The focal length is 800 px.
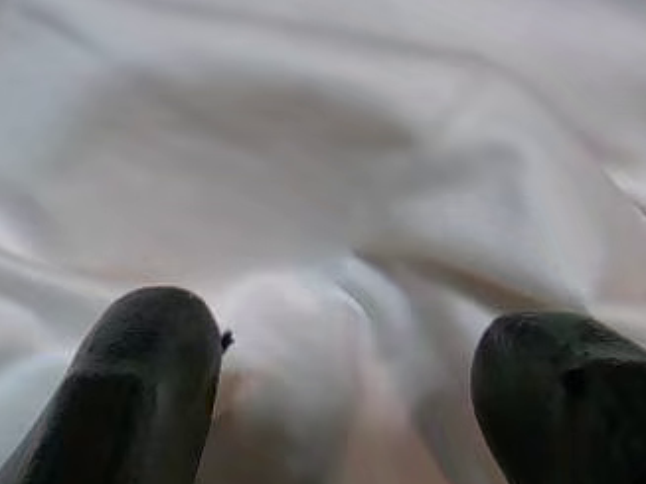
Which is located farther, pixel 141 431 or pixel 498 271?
pixel 498 271

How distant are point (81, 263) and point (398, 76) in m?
0.059

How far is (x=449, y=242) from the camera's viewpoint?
12.2 centimetres

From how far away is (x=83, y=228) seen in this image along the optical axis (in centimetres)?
13.1

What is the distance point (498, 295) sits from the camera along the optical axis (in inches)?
4.78

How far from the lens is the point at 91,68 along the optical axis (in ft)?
0.406

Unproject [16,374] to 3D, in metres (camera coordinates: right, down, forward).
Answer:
(-0.049, 0.021, 0.125)

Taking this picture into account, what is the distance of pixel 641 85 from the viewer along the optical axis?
14.3 centimetres

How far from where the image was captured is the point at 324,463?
0.416 feet

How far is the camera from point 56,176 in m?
0.130

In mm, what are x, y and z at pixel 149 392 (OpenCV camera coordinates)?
(-16, 14, 74)

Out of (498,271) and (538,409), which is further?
(498,271)

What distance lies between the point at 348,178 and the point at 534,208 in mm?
29

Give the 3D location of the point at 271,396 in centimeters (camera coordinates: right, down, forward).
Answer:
(-0.9, 2.5, 13.0)

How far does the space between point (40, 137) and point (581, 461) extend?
9.6cm

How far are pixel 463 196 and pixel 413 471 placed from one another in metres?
0.046

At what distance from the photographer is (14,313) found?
0.127 meters

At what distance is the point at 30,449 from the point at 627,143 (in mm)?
116

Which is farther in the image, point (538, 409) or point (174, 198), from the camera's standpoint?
point (174, 198)

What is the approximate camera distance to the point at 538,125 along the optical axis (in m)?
0.120
